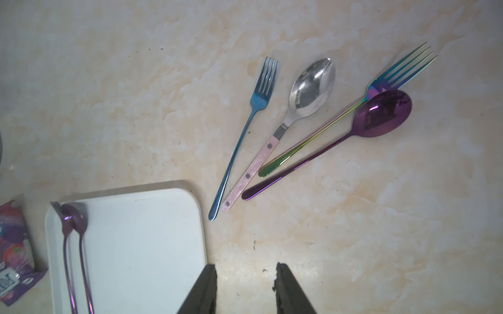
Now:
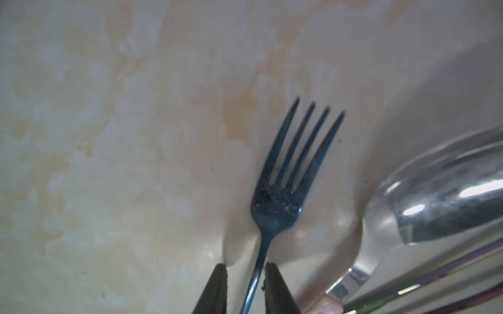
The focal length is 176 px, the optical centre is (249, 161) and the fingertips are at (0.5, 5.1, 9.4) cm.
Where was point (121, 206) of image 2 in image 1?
[203, 99]
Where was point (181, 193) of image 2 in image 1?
[226, 94]
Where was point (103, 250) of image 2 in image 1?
[189, 119]
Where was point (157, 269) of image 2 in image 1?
[207, 129]
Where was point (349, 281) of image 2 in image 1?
[280, 129]
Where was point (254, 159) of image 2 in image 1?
[254, 82]
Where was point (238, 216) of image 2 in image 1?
[245, 104]
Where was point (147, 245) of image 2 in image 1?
[207, 117]
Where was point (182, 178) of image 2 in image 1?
[228, 89]
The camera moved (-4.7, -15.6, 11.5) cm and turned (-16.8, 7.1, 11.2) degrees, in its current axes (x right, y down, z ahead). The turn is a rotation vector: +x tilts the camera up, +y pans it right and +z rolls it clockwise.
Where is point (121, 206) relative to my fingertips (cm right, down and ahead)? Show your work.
In image 1: (203, 99)
Lens distortion: small, but non-square pixels can throw off triangulation
Estimated depth ~ 9.4 cm
Right of the camera = (x - centre x) * depth / focal length = (121 - 249) * 9.4 / 176 = -6.8 cm
Down from the camera = (y - centre y) * depth / focal length = (206 - 161) * 9.4 / 176 = 2.4 cm
Offset = (right, down, depth) - fingertips = (-6.8, 2.4, 9.4) - (0.5, 5.1, 9.4) = (-7.3, -2.7, 0.0) cm
Between the fingers? no
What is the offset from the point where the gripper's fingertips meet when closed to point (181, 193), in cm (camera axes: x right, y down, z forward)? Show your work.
In image 1: (226, 94)
Lens distortion: small, but non-square pixels can throw off triangulation
Estimated depth ~ 8.8 cm
Right of the camera = (x - centre x) * depth / focal length = (181 - 249) * 8.8 / 176 = -3.4 cm
Down from the camera = (y - centre y) * depth / focal length = (193 - 161) * 8.8 / 176 = 1.6 cm
Offset = (right, down, depth) - fingertips = (-3.4, 1.6, 8.8) - (0.5, 5.1, 9.4) = (-3.9, -3.5, -0.6) cm
Between the fingers? no
